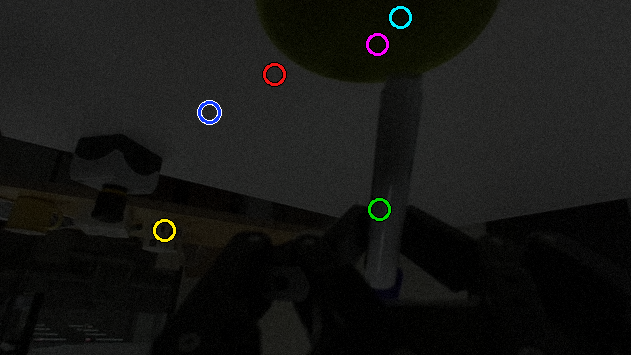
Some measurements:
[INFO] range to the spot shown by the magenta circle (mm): 181
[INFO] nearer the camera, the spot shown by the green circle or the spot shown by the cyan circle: spot shown by the green circle
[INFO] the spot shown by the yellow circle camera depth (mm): 1166
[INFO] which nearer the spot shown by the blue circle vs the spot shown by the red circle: spot shown by the red circle
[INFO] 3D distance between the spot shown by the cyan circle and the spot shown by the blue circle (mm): 274
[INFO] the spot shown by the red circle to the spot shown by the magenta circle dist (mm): 165
